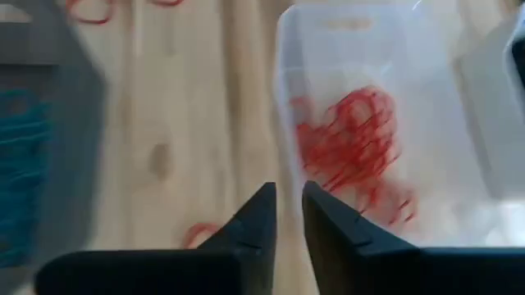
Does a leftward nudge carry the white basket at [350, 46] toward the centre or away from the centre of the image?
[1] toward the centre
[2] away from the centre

[1] toward the centre

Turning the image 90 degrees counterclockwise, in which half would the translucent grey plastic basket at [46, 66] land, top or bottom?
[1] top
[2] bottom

[2] bottom

